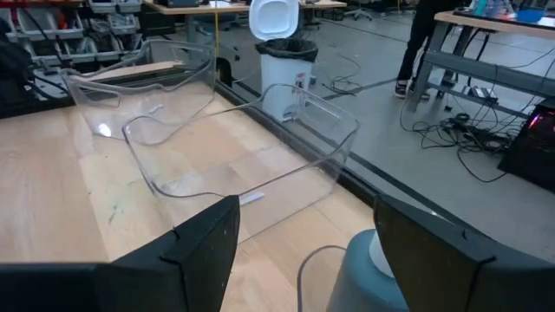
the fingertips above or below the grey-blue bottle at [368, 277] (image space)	above
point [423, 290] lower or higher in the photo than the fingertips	lower
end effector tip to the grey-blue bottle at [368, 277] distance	2.6 in
